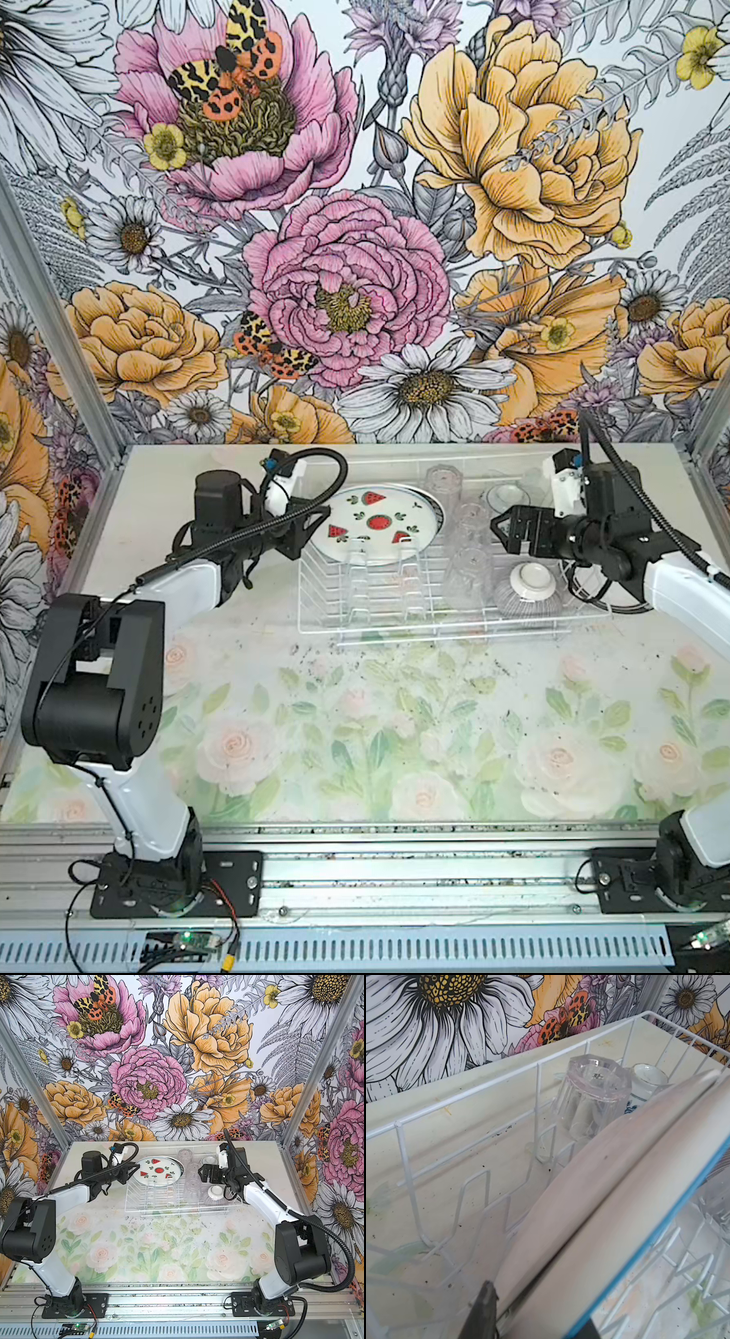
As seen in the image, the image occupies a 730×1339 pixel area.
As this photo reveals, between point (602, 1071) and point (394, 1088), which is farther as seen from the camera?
point (394, 1088)

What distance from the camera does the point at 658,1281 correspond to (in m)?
0.282

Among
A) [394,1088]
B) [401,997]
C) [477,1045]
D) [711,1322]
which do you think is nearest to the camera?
[711,1322]

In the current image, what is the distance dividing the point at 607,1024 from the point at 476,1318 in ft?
2.368

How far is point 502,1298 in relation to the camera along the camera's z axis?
0.078 meters

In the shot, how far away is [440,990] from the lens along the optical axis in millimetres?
330

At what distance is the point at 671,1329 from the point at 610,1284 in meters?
0.243

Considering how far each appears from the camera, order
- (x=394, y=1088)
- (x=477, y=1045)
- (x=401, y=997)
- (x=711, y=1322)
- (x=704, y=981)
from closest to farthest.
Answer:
(x=711, y=1322) → (x=401, y=997) → (x=394, y=1088) → (x=477, y=1045) → (x=704, y=981)

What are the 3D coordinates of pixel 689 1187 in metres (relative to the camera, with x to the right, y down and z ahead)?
(0.032, 0.006, 0.067)

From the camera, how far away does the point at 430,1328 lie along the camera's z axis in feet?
0.698

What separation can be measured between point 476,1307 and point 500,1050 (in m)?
0.456

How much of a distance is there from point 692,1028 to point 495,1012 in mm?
543

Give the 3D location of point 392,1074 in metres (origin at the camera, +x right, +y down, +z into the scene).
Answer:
(-0.207, -0.103, 0.354)

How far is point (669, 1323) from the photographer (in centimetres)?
26.2

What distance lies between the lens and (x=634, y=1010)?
2.432 feet

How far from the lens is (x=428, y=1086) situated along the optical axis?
1.235 feet

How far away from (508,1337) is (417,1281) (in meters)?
0.195

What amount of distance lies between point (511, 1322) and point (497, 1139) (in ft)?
0.938

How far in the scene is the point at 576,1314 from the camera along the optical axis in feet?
0.209

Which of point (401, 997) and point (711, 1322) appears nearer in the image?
point (711, 1322)

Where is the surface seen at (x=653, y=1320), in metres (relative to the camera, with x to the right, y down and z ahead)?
(0.090, 0.132, 0.258)

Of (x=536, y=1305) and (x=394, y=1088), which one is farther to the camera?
(x=394, y=1088)

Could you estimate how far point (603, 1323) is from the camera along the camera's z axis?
246mm
